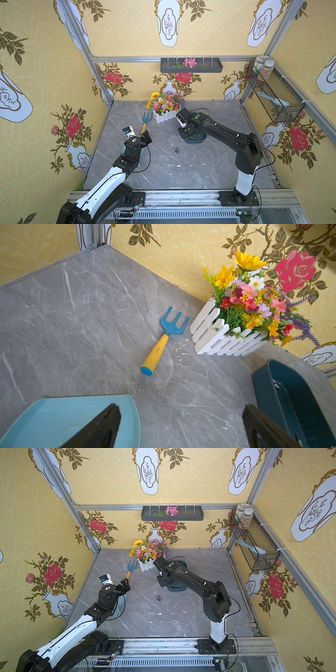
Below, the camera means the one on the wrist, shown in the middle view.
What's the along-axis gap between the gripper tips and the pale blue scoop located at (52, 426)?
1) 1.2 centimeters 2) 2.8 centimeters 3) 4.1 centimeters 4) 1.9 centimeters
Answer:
3) 4.1 centimeters
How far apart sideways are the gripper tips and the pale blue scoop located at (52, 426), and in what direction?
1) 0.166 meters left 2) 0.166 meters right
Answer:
1) 0.166 meters left
